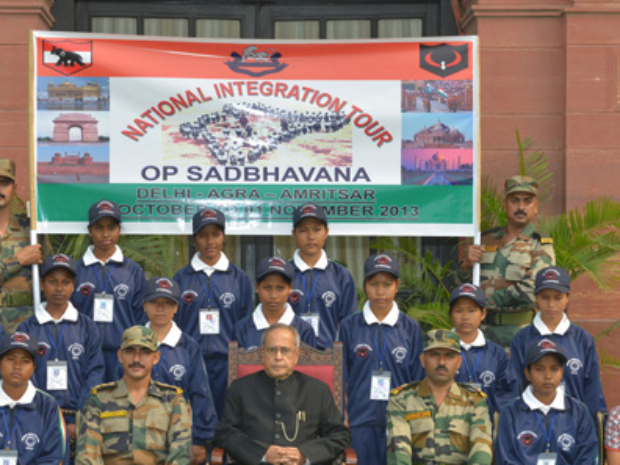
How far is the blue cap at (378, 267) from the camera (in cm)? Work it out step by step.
Edges: (364, 266), (398, 266)
Real span ≈ 21.2 cm
Span in the image = 398 − 364 = 34 px
Focal length ≈ 1130 px
Distance from the camera = focal length × real span / span in the image = 1130 × 21.2 / 34 = 704.6 cm
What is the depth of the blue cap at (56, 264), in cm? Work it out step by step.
Edges: (39, 266), (77, 267)
Real span ≈ 22.7 cm
Span in the image = √((77 − 39)² + (267 − 266)²) = 38 px
Distance from the camera = focal length × real span / span in the image = 1130 × 22.7 / 38 = 675.0 cm
